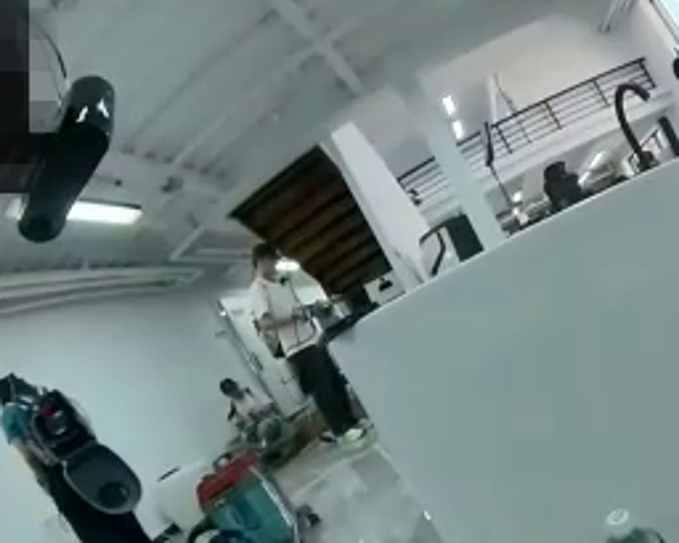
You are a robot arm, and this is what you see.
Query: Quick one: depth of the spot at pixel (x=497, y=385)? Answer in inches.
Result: 17.5 in.
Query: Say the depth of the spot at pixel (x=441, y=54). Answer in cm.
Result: 361.0 cm.
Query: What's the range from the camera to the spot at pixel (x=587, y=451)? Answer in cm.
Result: 39.6 cm.
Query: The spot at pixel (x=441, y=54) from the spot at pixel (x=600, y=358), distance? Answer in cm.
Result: 388.2 cm.
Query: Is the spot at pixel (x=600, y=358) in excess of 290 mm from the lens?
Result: Yep.
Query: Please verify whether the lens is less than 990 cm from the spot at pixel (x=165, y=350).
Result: Yep.
